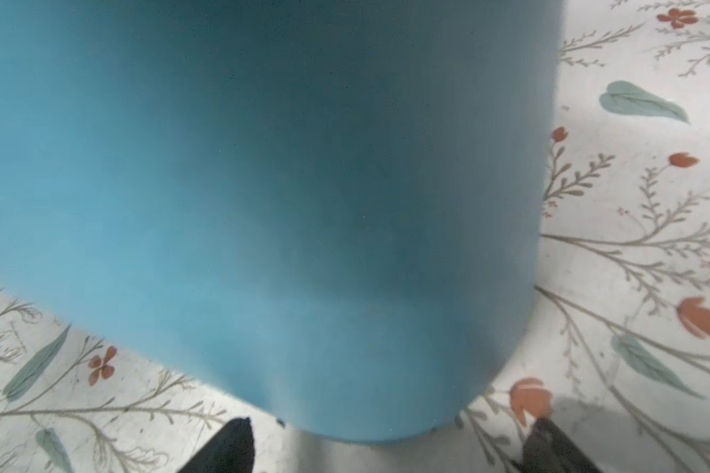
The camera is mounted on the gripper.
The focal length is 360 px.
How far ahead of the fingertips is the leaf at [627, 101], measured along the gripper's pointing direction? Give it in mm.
90
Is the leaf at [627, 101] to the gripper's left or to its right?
right
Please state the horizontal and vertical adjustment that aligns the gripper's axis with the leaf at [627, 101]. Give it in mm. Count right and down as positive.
(99, -67)
